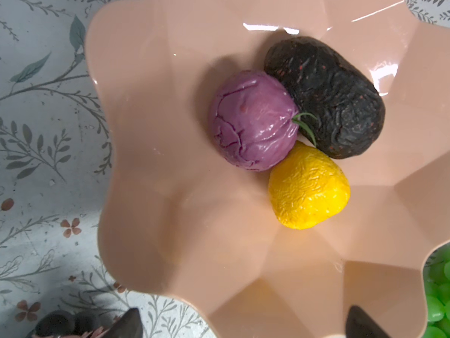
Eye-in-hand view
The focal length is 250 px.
To decrease the gap between the dark bumpy avocado at 331,90 and the purple fruit at 253,109 by moving only the dark bumpy avocado at 331,90, do I sweep it left or right in the image?
Answer: Left
If the aim is to nudge the purple fruit at 253,109 so it ends up further from the dark bumpy avocado at 331,90, should the gripper contact the purple fruit at 253,109 on its left or right side from the camera's perspective?
Answer: Right
